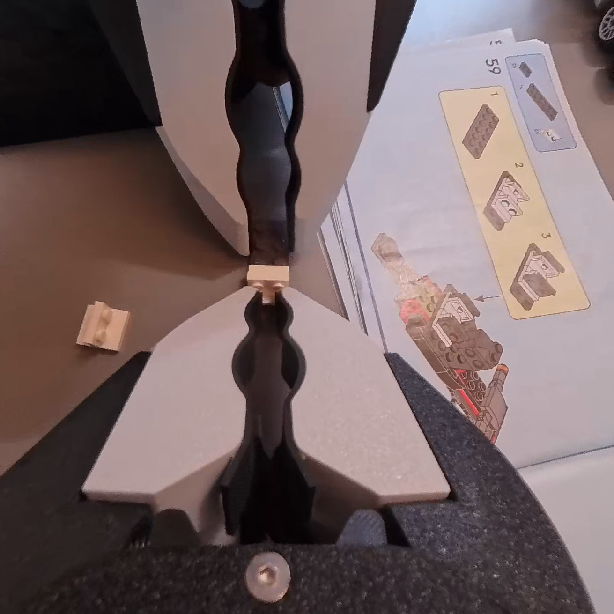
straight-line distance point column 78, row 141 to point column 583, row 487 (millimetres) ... 250
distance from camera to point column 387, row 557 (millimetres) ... 53
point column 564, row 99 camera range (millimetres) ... 203
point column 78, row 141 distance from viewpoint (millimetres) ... 163
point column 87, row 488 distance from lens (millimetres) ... 60
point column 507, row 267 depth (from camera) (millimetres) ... 172
